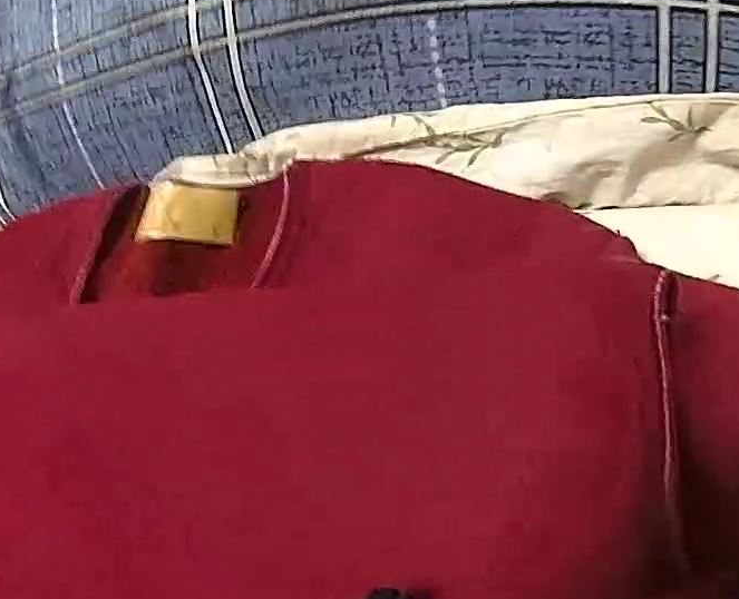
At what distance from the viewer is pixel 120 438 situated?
5.54 inches

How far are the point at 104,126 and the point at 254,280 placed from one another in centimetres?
11.2

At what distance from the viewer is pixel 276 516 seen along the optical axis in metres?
0.12

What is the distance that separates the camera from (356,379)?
135 mm

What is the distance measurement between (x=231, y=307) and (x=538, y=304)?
0.07 metres

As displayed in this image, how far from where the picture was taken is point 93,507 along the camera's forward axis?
136 mm

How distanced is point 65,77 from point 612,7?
21.1 centimetres

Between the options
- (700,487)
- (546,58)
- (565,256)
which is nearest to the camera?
(700,487)

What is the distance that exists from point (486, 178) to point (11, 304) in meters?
0.19

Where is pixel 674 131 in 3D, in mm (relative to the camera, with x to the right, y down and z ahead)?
(88, -54, 189)

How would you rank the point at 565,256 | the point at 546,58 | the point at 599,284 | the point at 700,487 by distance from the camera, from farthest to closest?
the point at 546,58 → the point at 565,256 → the point at 599,284 → the point at 700,487

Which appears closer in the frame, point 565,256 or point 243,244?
point 565,256

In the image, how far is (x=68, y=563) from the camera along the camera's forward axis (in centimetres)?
13.3

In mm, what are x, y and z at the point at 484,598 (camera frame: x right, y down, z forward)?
(18, 49, 105)

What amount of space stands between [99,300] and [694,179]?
8.01 inches

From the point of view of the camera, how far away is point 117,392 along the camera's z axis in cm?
14.8

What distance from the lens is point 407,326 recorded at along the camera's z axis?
0.14 m

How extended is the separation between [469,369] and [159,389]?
68 mm

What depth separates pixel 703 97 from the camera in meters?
0.18

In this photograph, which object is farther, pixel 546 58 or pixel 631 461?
pixel 546 58

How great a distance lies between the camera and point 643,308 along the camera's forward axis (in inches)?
5.02

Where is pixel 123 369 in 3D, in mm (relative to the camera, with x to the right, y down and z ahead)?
(-58, 14, 151)

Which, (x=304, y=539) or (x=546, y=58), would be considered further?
(x=546, y=58)
